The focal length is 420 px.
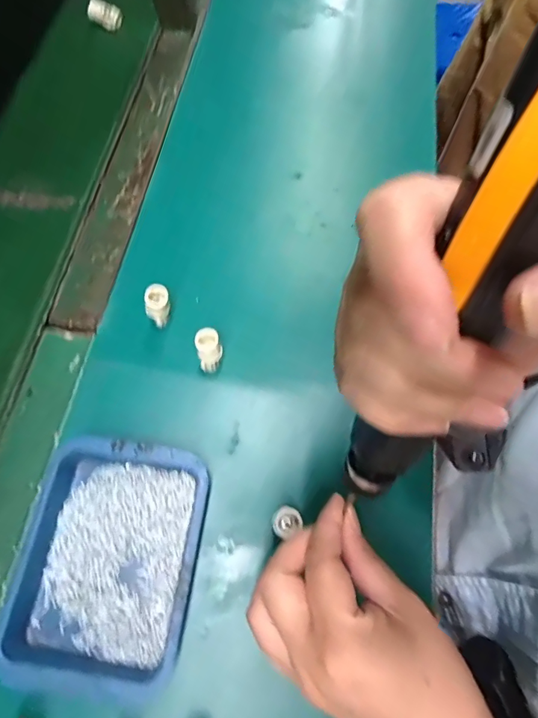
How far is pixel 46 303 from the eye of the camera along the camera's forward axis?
1.317 ft

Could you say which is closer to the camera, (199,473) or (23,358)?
(199,473)

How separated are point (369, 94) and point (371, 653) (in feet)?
1.89

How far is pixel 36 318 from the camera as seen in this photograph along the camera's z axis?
398 millimetres

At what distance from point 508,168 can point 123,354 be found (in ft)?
1.08

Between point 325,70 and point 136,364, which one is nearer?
point 136,364

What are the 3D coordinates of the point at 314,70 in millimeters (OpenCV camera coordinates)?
(56, -359, 523)

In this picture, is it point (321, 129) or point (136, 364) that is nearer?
point (136, 364)

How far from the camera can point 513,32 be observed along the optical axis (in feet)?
1.95

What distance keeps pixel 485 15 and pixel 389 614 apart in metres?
0.96

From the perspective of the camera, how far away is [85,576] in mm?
303

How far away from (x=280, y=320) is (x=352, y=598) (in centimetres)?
25.1

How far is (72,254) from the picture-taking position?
16.42 inches

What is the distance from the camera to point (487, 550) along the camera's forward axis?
27.6 cm

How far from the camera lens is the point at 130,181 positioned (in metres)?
0.45

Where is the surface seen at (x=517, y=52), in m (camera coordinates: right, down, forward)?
(0.355, -0.437, 0.600)

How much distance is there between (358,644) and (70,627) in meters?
0.21

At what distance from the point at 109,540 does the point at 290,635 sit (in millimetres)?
164

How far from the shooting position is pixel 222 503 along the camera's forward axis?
1.089 feet

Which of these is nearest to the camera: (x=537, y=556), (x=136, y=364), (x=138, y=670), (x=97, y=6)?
(x=537, y=556)

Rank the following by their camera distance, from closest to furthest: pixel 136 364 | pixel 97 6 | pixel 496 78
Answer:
pixel 136 364 < pixel 97 6 < pixel 496 78

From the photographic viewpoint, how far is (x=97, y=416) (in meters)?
0.33

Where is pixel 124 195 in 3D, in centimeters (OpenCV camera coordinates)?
(-15.2, -17.2, 44.3)
